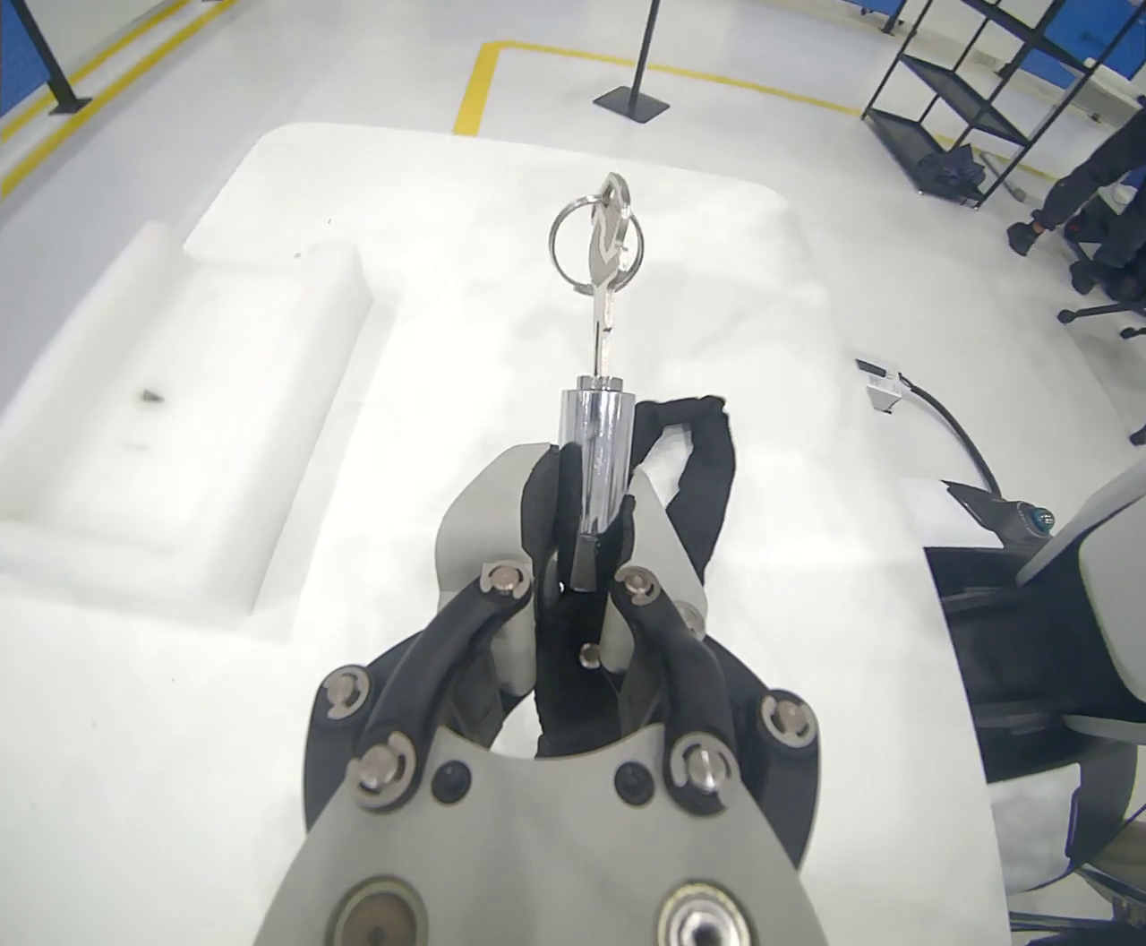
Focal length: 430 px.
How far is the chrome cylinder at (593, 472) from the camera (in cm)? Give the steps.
Real size ≈ 5.6 cm
Opposite edges: (585, 590), (600, 377)
Size in the image = sqrt((600 - 585)^2 + (590 - 377)^2) = 214 px
Distance = focal length * real size / size in the image = 430 * 5.6 / 214 = 11.3 cm
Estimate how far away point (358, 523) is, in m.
0.262
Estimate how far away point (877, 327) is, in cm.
141.5
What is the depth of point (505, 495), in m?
0.103
